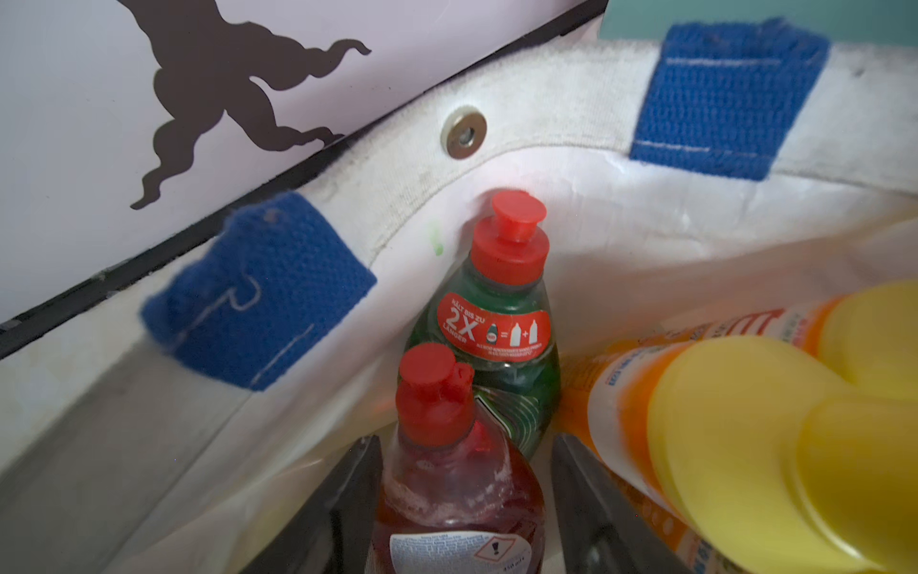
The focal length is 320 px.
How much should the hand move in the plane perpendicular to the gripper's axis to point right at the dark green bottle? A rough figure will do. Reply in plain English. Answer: 10 mm right and 15 mm up, roughly.
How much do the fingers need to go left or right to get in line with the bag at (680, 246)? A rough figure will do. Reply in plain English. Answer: Approximately 87 mm right.
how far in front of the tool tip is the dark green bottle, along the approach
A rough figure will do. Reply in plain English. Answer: 49 mm ahead.
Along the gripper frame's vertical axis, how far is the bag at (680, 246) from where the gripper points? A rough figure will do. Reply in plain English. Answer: The gripper should go 40 mm up.
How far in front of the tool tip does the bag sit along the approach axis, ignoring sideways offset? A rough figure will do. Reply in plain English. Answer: Estimated 56 mm.
